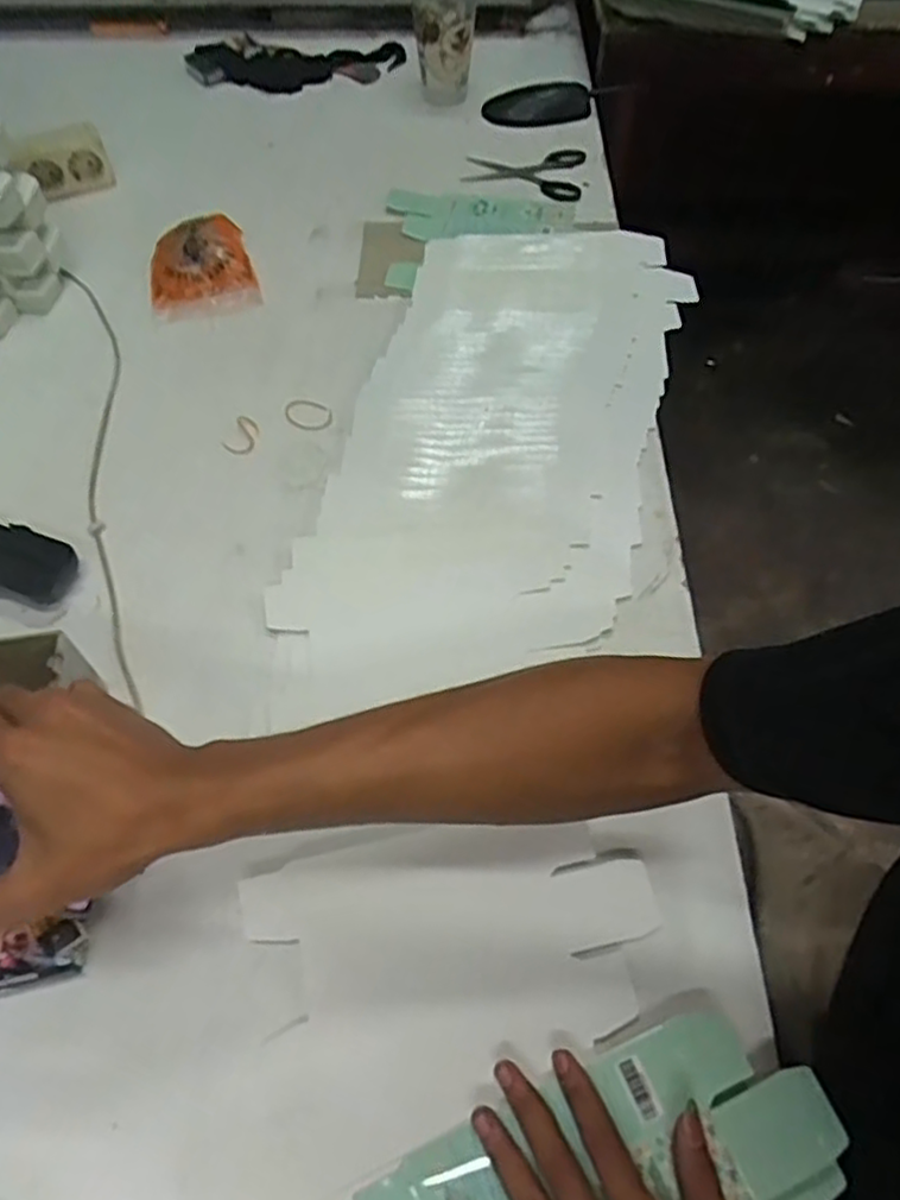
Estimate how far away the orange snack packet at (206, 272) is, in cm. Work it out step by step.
Edge pixels: (150, 281), (258, 281)
True size across the view ≈ 11.3 cm
Size in the image = 258 - 150 = 108 px
Focal length ≈ 770 px
Distance = focal length * true size / size in the image = 770 * 11.3 / 108 = 80.6 cm
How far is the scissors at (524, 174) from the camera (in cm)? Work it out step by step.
Edge pixels: (468, 160), (585, 160)
True size across the view ≈ 13.8 cm
Size in the image = 585 - 468 = 117 px
Distance = focal length * true size / size in the image = 770 * 13.8 / 117 = 90.8 cm
